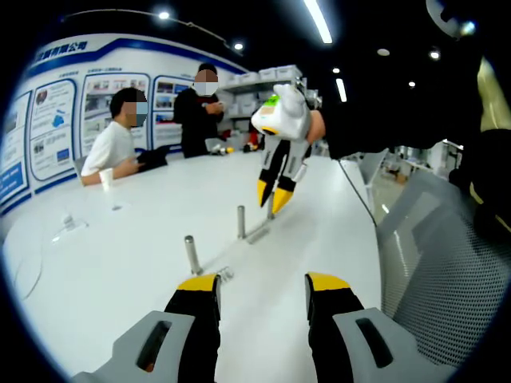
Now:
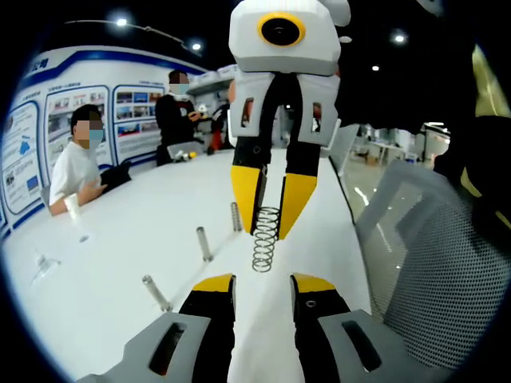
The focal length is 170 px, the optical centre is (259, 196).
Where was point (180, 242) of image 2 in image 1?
[215, 222]
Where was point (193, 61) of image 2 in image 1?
[235, 61]
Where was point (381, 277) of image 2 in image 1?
[392, 276]
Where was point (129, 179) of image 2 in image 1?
[165, 163]
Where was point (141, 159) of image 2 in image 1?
[177, 148]
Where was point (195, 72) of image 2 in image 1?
[236, 71]
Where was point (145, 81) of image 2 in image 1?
[187, 75]
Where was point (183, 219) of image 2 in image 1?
[219, 204]
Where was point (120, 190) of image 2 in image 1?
[156, 172]
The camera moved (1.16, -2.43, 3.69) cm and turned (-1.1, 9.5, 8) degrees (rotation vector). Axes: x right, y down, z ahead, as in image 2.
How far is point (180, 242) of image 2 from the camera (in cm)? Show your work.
Same point in image 1: (215, 222)
Lens distortion: too large to triangulate
Depth ≈ 28.2 cm
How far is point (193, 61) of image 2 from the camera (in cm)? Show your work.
Same point in image 1: (235, 61)
Lens distortion: too large to triangulate
Depth ≈ 236.5 cm
